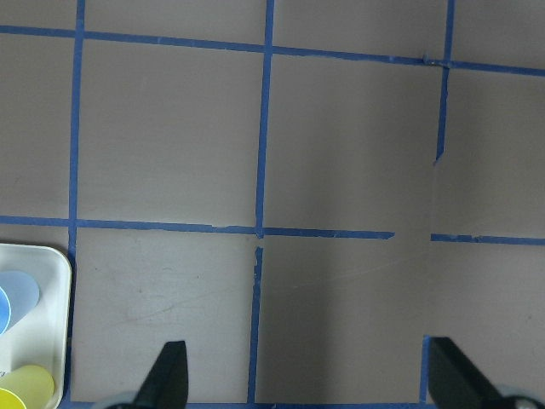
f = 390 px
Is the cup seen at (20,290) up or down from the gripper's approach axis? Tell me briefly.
Shift down.

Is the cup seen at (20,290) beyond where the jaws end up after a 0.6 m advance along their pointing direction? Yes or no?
No

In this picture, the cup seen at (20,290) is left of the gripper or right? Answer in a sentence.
Relative to the end effector, the cup seen at (20,290) falls on the left.

